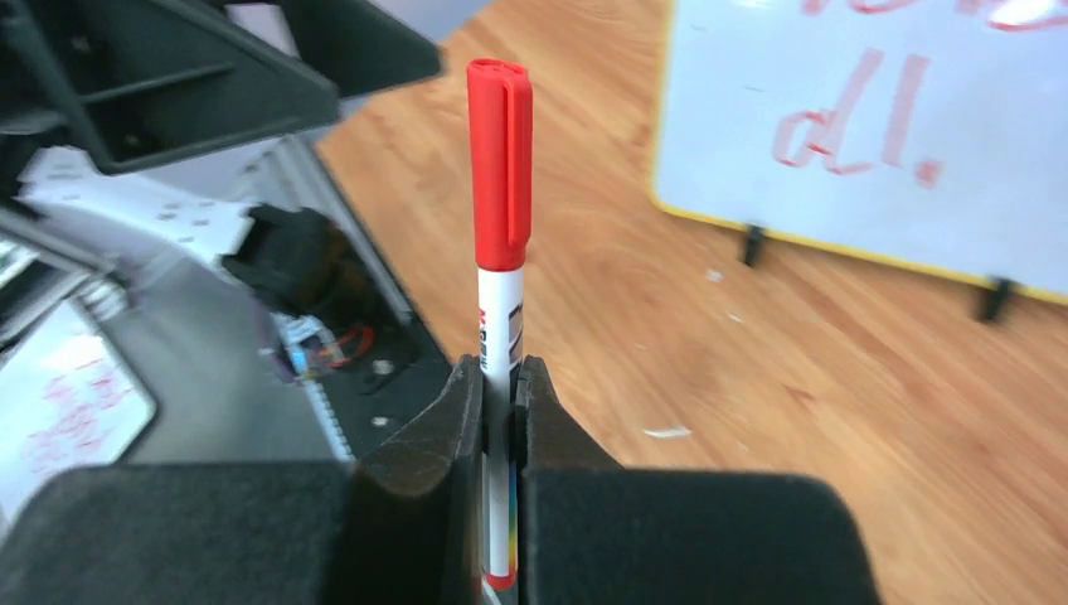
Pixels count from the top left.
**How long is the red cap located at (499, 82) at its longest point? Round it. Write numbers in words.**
Four centimetres.

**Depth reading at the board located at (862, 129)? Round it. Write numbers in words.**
Thirty-five centimetres.

